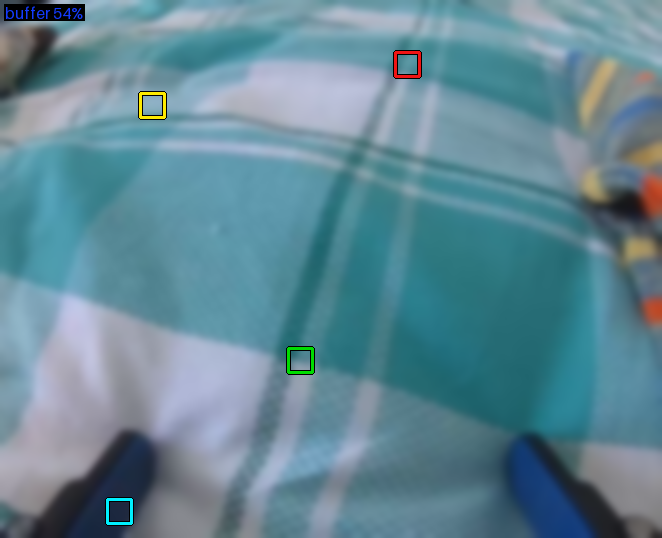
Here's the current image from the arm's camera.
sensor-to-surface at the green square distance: 9.4cm
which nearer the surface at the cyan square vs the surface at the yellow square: the surface at the cyan square
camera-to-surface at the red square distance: 20.8cm
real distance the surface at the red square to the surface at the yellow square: 13.4cm
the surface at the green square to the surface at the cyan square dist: 5.3cm
